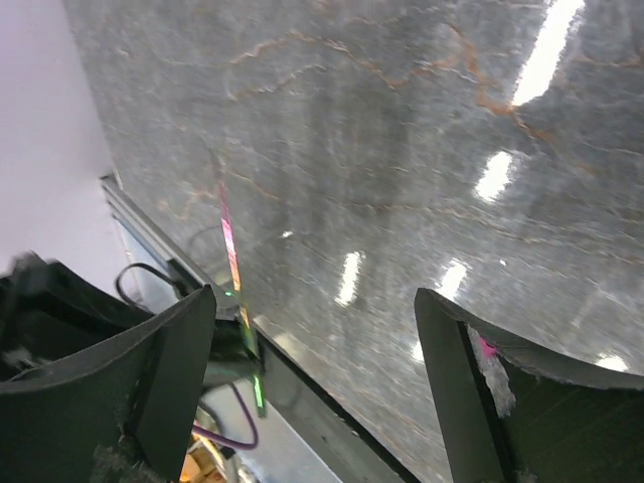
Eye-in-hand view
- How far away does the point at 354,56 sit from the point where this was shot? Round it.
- 7 in.
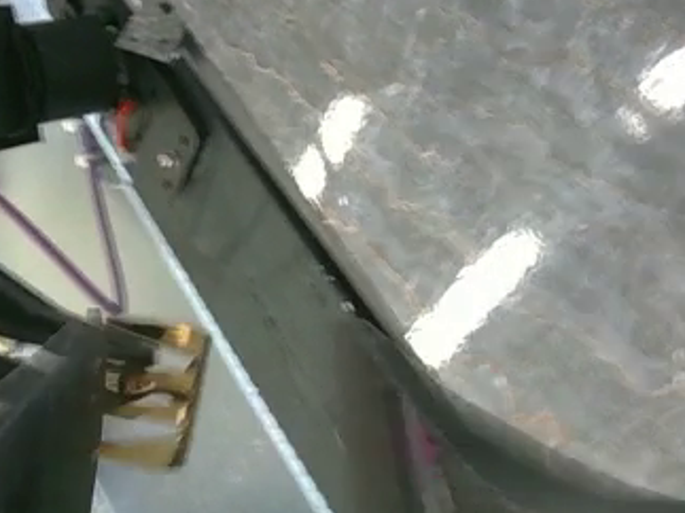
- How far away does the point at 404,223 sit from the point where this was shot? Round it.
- 15 in.
